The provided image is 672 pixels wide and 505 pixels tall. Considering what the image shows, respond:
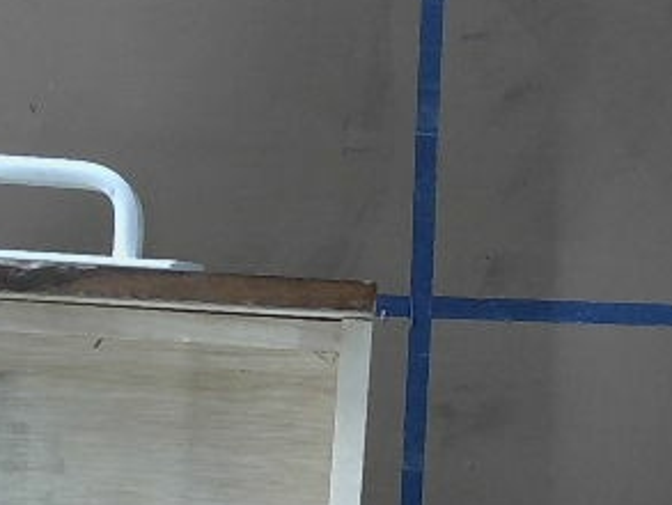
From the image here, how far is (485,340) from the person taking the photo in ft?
1.56

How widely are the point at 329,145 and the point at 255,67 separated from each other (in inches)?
1.83

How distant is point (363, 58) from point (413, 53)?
0.073ft

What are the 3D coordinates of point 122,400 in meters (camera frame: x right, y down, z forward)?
(-0.074, 0.051, 0.368)

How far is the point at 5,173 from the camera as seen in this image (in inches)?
13.52

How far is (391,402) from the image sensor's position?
477 mm

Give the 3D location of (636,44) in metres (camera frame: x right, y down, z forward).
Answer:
(0.131, -0.090, 0.472)

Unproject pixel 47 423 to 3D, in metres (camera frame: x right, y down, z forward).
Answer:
(-0.100, 0.059, 0.367)

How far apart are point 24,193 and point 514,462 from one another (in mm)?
251

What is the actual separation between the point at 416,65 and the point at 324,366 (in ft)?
0.55

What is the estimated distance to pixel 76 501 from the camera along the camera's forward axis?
1.195 ft

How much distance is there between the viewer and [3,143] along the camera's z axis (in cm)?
47.7

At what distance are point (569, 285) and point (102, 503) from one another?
22.8cm

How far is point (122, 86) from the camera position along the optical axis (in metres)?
0.48

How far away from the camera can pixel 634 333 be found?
0.47 metres

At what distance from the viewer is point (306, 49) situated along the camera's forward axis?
1.556ft

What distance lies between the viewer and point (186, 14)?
1.557 feet

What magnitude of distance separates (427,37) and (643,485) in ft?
0.73
